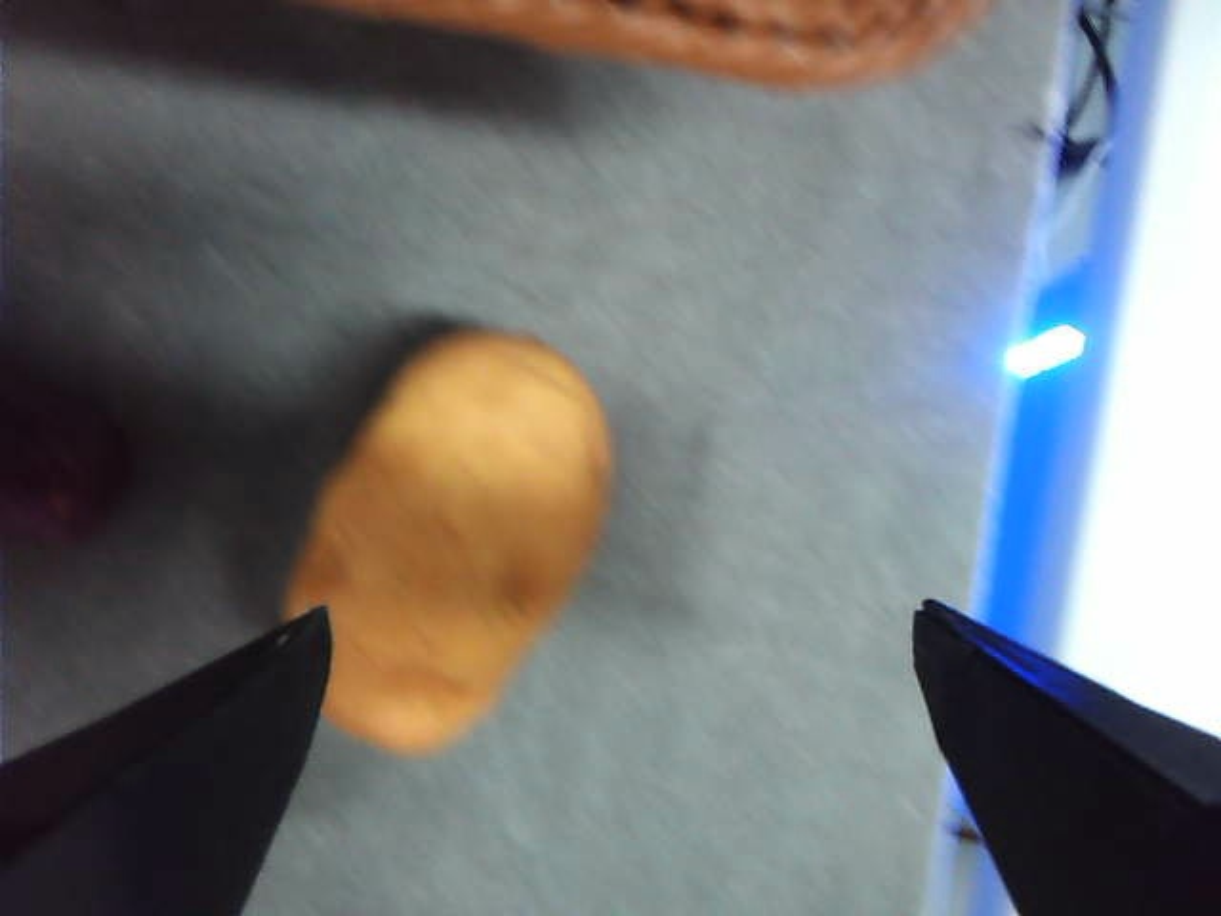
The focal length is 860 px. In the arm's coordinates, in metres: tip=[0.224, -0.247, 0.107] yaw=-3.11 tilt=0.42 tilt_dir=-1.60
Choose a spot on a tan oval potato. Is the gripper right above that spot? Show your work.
Tan oval potato: at (460, 510)
Going straight down, the gripper lands at: (616, 583)
Gap right in the image ≈ -0.032 m
Gap up in the image ≈ 0.019 m
Image right, in the arm's axes = (cos(yaw), sin(yaw)) = (cos(-3.11), sin(-3.11)) = (-1.000, -0.032)
Image up, in the arm's axes = (-sin(yaw), cos(yaw)) = (0.032, -1.000)
Move = gap right × image right + gap up × image up = -0.032 × (-1.000, -0.032) + 0.019 × (0.032, -1.000) = (0.033, -0.018) m
Goal = tip + move = (0.224, -0.247) + (0.033, -0.018) = (0.257, -0.265) m
Length of the move = √(0.033² + (-0.018)²) = 0.038 m
Lined up (within 0.02 m)? 0.038 ≥ 0.02, so no
